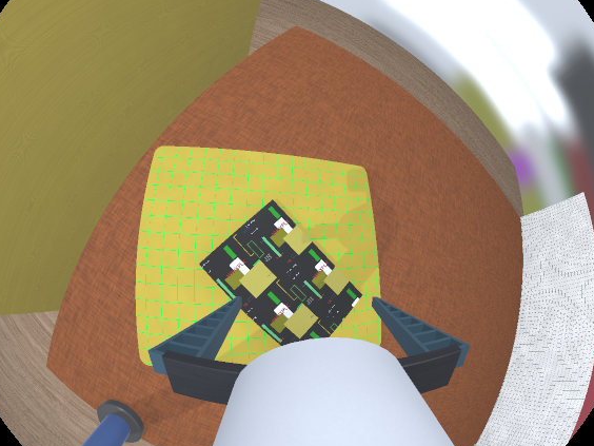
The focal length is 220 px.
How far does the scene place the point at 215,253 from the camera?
312mm

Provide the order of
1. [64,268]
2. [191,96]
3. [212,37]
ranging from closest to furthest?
[64,268]
[212,37]
[191,96]

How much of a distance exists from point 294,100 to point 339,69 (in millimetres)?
250

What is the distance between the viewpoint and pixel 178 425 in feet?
0.743

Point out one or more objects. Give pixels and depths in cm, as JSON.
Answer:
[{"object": "book", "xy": [281, 278], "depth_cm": 33.4}]

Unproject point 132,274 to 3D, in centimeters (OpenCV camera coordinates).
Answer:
(-26.0, 8.4, 27.8)

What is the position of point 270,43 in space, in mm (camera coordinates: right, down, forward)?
(-78, -529, 503)

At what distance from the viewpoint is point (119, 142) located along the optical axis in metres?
0.412

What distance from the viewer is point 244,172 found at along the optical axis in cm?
37.9

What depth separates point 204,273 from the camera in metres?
0.317

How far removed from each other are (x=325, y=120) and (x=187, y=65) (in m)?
0.451

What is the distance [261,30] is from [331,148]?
2449 mm

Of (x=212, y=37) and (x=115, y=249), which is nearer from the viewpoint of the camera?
(x=115, y=249)

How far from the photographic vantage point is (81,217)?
1.247 ft

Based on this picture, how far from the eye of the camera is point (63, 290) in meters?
0.361

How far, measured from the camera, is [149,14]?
229 mm

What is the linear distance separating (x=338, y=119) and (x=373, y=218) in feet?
0.817

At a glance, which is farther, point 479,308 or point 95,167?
point 479,308
